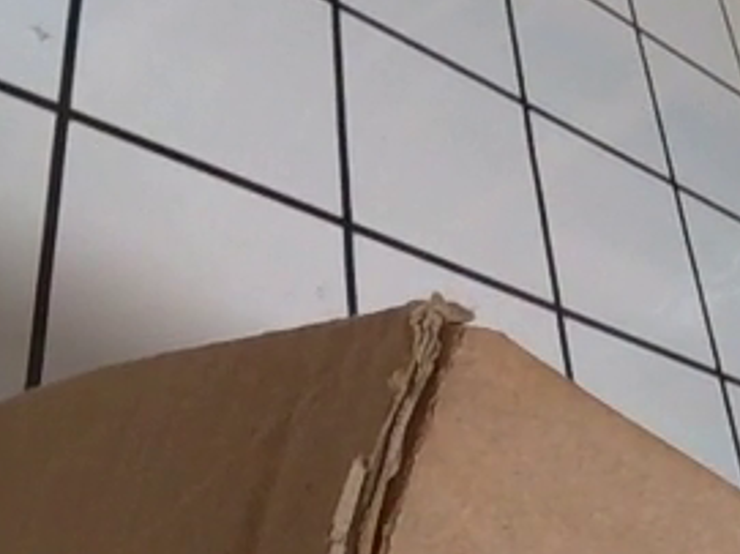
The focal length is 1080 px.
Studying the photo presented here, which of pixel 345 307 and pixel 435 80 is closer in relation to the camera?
pixel 345 307

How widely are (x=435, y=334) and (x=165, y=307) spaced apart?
7.51 inches

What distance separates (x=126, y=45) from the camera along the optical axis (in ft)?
1.06

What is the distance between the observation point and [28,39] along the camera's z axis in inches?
11.83

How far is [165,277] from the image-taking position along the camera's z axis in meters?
0.29

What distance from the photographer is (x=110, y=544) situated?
14.3 cm

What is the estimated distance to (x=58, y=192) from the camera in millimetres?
284

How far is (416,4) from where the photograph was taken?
0.44 m

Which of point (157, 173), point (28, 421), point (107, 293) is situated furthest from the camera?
point (157, 173)

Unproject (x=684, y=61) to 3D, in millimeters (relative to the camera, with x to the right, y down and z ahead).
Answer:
(166, -114, 586)

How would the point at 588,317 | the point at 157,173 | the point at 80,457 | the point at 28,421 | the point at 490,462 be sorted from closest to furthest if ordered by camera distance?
the point at 490,462, the point at 80,457, the point at 28,421, the point at 157,173, the point at 588,317

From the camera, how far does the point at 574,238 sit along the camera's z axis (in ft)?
1.44

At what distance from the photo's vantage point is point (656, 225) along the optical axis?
487 mm

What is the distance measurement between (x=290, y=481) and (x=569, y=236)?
1.113ft

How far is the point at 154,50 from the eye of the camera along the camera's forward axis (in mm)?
332

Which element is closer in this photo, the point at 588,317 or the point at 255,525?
the point at 255,525

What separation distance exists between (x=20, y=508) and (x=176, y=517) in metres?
0.06

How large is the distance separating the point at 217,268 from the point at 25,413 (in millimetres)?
113

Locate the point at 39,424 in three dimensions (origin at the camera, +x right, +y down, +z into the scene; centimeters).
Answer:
(-5.9, 2.6, 18.9)

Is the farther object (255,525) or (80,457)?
(80,457)

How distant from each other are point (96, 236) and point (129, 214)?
0.01 metres

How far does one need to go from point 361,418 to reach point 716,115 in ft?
1.71

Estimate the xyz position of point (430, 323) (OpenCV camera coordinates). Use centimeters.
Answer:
(0.6, 0.5, 10.8)
